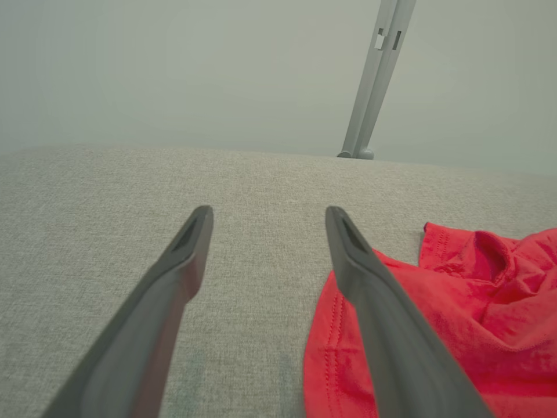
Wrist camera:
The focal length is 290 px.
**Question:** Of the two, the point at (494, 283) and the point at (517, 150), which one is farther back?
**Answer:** the point at (517, 150)

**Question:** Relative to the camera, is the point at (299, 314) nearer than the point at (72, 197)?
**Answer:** yes

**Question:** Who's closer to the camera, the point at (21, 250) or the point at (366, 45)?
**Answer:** the point at (21, 250)

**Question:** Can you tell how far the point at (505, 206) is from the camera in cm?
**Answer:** about 32.0 cm

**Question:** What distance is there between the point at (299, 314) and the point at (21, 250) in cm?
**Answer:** about 20.5 cm

